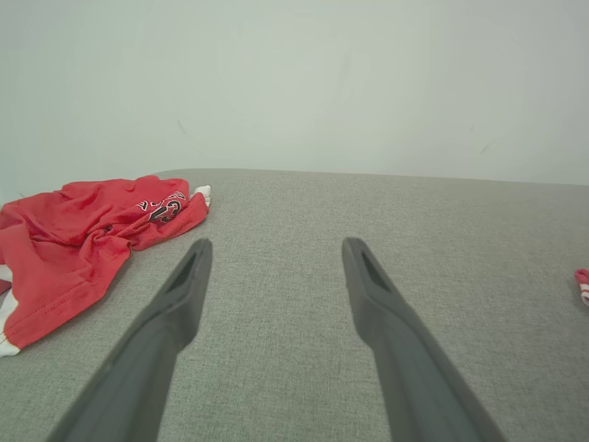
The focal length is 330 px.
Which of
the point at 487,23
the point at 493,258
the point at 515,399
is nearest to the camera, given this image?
the point at 515,399

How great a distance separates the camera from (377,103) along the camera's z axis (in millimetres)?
608

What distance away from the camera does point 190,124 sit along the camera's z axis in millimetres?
658

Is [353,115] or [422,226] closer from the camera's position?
[422,226]

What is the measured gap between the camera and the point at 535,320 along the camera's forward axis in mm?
236

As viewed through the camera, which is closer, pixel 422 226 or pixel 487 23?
pixel 422 226

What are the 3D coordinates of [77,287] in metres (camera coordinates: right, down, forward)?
(-0.172, 0.052, 0.240)

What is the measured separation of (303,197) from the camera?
15.89 inches

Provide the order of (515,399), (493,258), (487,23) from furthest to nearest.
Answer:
(487,23)
(493,258)
(515,399)

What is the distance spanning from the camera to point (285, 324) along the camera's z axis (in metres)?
0.234

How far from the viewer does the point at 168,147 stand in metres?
0.686

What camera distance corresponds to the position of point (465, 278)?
0.270 metres

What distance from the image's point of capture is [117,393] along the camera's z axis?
5.6cm

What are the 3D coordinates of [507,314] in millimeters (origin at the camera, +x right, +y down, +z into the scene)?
(156, 68, 240)

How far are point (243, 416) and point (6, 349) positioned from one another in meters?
0.183

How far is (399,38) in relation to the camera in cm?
55.9

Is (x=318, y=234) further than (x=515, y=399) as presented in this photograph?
Yes

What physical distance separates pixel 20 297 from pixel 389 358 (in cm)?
28.3

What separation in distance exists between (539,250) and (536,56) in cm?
42.1

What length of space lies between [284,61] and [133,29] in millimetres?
288

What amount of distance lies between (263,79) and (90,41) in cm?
34.5

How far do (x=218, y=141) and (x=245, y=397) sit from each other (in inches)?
22.21

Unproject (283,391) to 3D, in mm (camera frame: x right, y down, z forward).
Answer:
(-7, 107, 196)
